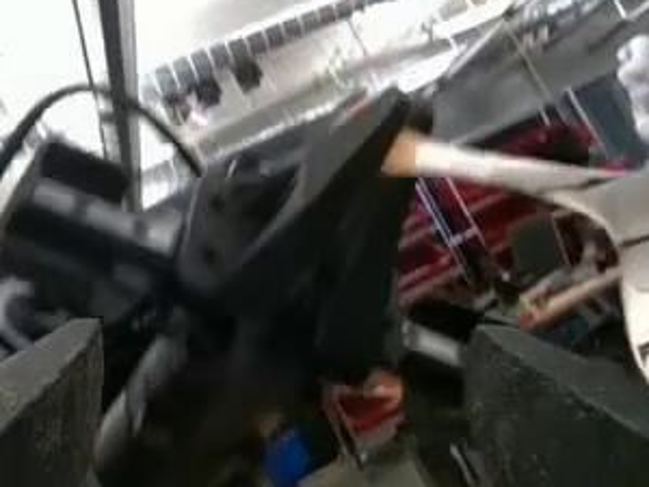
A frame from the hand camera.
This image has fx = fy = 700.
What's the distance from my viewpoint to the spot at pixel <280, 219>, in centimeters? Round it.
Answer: 20 cm
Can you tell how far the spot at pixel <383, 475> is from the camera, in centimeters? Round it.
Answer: 383 cm
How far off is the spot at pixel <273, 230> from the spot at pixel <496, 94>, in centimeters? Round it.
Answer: 487 cm
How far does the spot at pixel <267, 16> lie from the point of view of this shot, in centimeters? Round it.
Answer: 367 cm
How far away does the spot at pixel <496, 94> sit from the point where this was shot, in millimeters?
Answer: 4831 mm
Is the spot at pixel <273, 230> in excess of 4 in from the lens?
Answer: yep
